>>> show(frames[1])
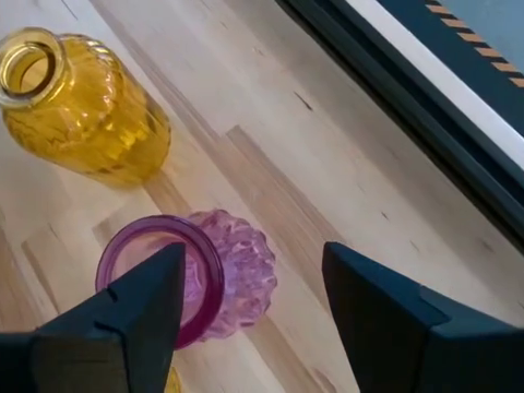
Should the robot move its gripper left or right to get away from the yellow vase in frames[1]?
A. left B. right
B.

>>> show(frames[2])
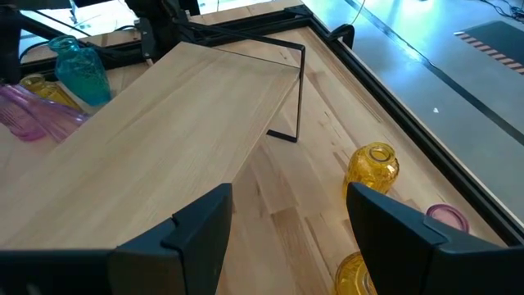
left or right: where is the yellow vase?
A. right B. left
A.

